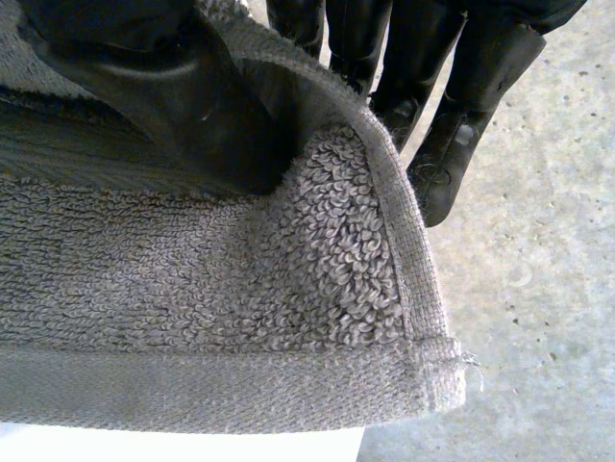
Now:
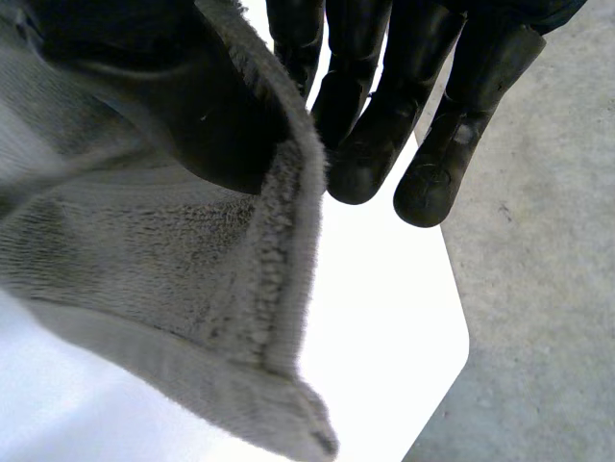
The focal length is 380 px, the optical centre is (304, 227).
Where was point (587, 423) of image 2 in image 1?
[494, 395]
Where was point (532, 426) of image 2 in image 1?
[448, 412]
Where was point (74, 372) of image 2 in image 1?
out of view
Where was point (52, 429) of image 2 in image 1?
out of view
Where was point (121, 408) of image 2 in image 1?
out of view
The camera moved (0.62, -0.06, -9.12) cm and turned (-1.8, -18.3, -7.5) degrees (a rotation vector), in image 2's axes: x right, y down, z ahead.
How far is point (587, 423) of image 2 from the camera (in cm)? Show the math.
In image 1: (494, 395)
Lens distortion: small
With the camera's turn undone = (494, 395) rotated by (1.8, 18.3, 7.5) degrees = (644, 457)
Shift in x = 644 − 587 = 57 px
Pixels from centre = 644 − 304 = 340 px
Depth = (focal length × move right − pixels from centre × move ahead) / shift = (380 × 0.62 − 340 × (-9.12)) / 57 = (235.6 − (-3100.8)) / 57 = 3336.4 / 57 = 58.5 cm
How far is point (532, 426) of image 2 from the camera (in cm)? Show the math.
In image 1: (448, 412)
Lens distortion: small
With the camera's turn undone = (448, 412) rotated by (1.8, 18.3, 7.5) degrees = (575, 459)
Shift in x = 575 − 532 = 43 px
Pixels from centre = 575 − 304 = 271 px
Depth = (focal length × move right − pixels from centre × move ahead) / shift = (380 × 0.62 − 271 × (-9.12)) / 43 = (235.6 − (-2471.52)) / 43 = 2707.12 / 43 = 63.0 cm
